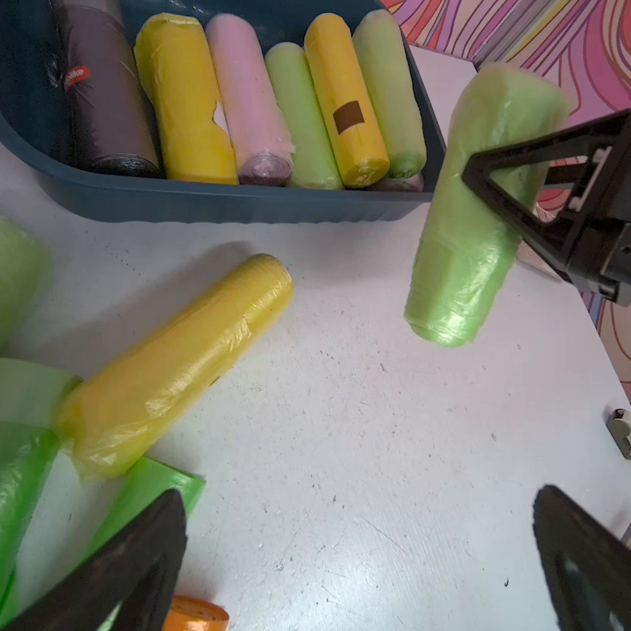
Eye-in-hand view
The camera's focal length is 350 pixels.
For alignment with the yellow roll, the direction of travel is left.
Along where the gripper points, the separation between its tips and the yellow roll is 10.6cm.
